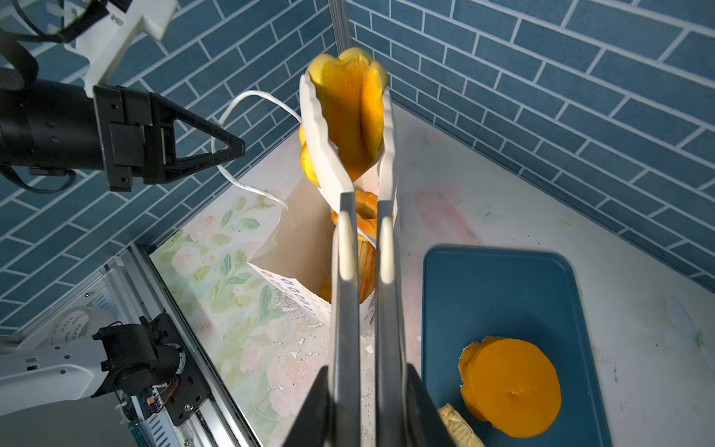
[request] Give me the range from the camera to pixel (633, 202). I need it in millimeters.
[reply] Roughly 458 millimeters.
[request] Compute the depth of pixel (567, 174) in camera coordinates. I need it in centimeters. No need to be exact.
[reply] Looks like 52 centimeters.
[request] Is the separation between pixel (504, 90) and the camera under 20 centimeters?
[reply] No.
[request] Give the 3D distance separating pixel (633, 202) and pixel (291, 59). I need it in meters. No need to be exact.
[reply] ~0.79 meters
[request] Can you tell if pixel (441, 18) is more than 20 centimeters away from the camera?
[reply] Yes.
